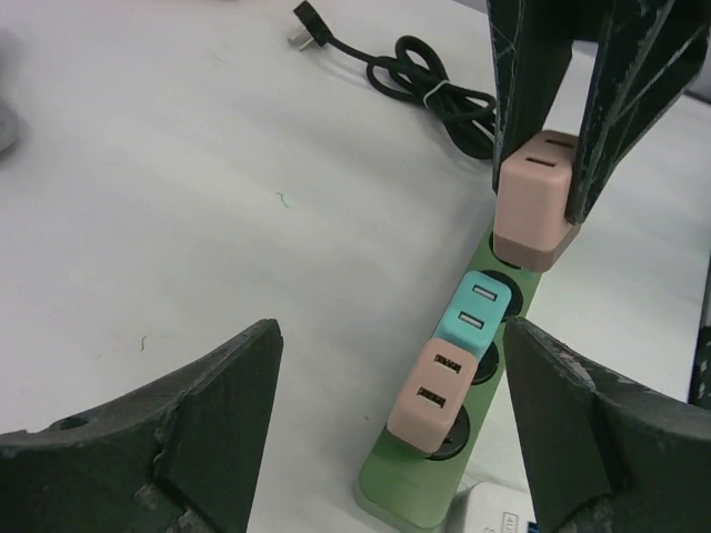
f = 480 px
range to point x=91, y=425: 8 cm
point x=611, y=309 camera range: 32 cm
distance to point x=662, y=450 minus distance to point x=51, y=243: -27 cm
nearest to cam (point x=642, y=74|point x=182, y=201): Point x=642, y=74
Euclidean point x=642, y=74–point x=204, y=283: 26 cm
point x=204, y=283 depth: 31 cm
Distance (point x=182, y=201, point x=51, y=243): 8 cm
